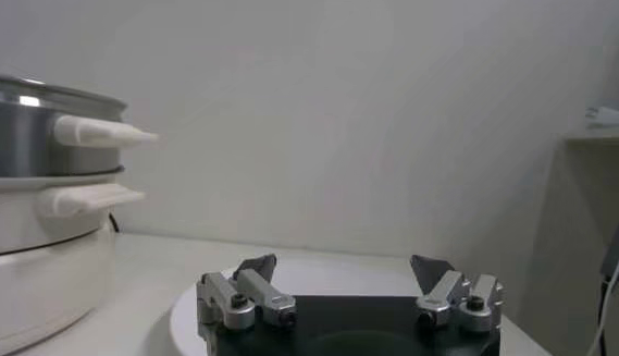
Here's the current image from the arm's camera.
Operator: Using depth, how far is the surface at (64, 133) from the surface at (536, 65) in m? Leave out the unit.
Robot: 0.793
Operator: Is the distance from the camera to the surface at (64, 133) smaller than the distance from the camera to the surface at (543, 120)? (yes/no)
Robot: Yes.
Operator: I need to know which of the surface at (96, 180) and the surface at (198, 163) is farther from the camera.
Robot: surface at (198, 163)
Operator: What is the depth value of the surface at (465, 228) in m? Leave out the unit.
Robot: 0.713
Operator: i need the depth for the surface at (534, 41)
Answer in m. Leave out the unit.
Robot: 0.689
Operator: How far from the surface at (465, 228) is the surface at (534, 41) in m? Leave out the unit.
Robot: 0.401
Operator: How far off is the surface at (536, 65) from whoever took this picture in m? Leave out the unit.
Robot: 0.694
